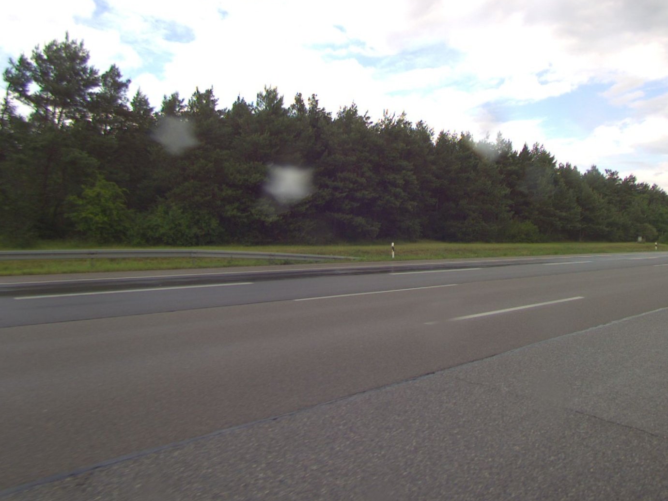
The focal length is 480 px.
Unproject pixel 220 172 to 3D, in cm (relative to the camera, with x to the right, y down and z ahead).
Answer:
(-833, -550, 3538)

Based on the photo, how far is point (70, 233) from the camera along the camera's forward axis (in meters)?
32.2

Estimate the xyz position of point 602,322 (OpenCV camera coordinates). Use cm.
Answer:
(455, 118, 810)

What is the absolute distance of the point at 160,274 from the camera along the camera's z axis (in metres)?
16.6

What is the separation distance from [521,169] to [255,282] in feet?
194

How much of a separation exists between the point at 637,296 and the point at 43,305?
1325cm

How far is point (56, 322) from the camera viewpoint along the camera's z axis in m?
7.78

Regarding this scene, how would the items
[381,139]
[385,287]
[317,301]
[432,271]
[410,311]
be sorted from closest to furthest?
[410,311], [317,301], [385,287], [432,271], [381,139]

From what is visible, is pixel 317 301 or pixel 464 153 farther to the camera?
pixel 464 153

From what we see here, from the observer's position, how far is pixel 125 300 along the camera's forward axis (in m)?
10.2

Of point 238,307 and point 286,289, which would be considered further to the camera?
point 286,289

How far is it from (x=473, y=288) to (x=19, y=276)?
13.8m

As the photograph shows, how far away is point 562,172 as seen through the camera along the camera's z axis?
74.3m

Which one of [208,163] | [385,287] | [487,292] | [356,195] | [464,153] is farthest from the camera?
[464,153]

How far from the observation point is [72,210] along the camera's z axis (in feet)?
99.5

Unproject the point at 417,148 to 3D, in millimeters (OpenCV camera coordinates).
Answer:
(9338, -10917, 52842)

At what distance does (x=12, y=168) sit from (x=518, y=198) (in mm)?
56980

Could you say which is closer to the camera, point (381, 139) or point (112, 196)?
point (112, 196)

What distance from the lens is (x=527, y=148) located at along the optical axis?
6634 cm

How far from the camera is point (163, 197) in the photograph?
126 feet

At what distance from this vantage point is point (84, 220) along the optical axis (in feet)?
97.5

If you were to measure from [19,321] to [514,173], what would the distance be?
71.6 m

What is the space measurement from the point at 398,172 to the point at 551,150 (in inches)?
1443
